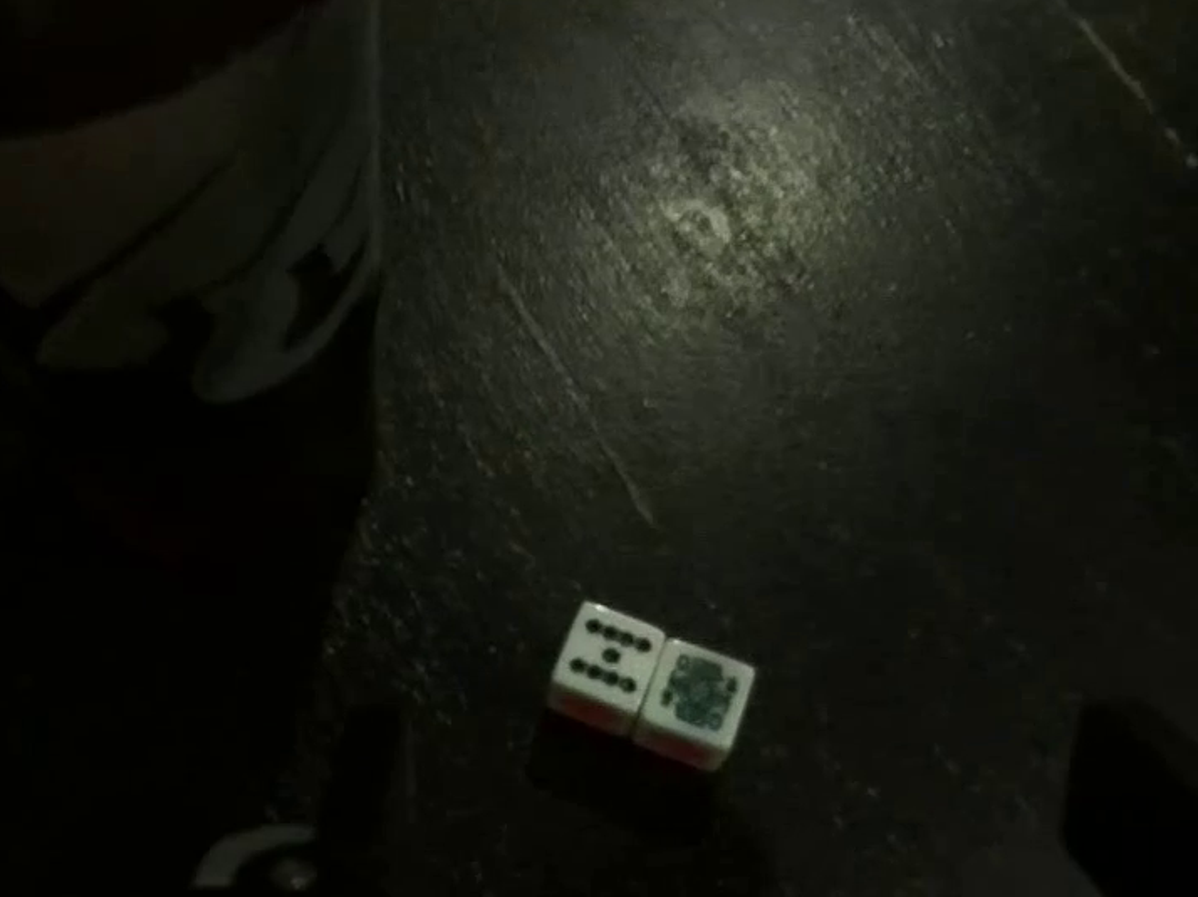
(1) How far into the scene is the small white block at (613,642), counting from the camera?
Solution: About 0.21 m
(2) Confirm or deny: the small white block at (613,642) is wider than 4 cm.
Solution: No
